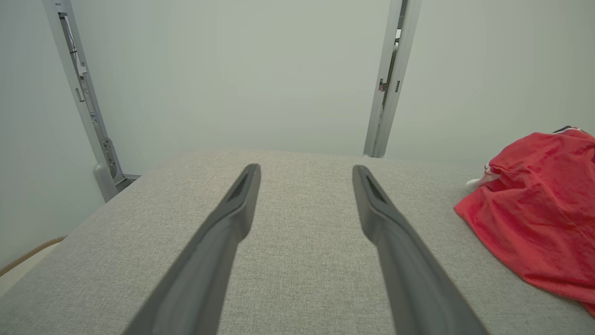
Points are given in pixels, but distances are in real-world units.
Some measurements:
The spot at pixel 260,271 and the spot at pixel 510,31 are 0.887 meters apart.
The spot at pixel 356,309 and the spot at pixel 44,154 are 0.716 meters apart.
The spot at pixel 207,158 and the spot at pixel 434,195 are 0.425 meters apart.
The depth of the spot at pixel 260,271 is 0.244 meters.
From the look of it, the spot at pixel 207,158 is 0.472 meters from the camera.
